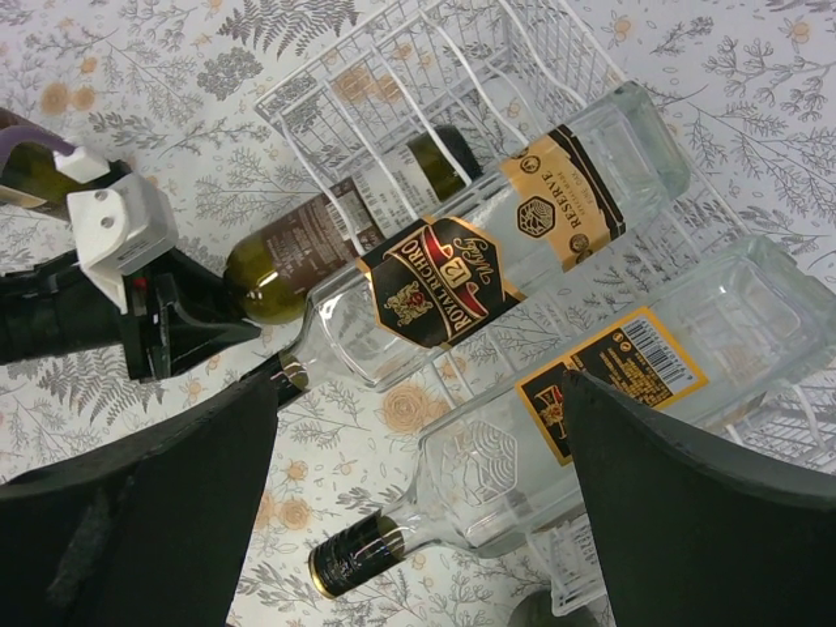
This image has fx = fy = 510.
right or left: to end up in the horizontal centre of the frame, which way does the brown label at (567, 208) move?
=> left
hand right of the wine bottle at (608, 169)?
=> no
